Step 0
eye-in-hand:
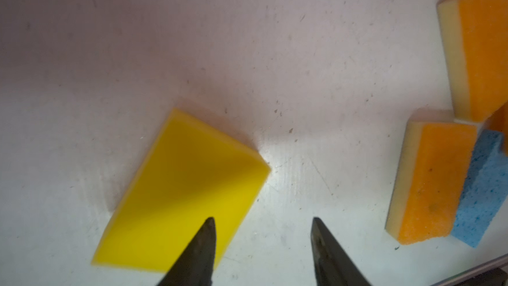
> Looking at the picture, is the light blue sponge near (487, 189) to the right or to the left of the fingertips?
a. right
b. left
a
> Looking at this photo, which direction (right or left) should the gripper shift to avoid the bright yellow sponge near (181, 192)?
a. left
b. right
b
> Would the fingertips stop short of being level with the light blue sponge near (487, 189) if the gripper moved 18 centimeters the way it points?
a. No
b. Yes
a
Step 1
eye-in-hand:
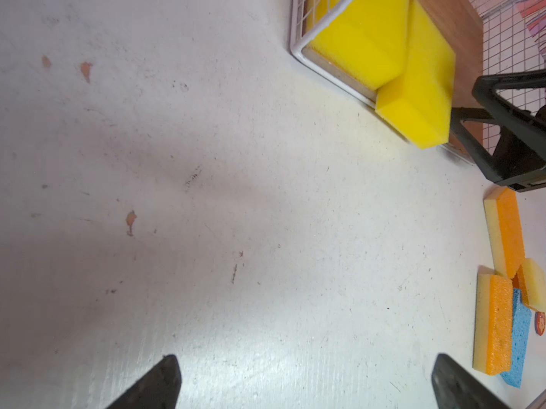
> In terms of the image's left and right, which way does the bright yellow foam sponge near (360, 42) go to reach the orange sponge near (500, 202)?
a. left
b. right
b
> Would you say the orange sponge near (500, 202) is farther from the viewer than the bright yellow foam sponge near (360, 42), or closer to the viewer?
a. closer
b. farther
b
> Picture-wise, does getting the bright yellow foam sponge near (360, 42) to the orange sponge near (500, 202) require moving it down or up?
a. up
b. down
b
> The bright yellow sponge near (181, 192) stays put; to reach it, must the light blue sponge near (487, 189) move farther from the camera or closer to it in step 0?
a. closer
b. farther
a
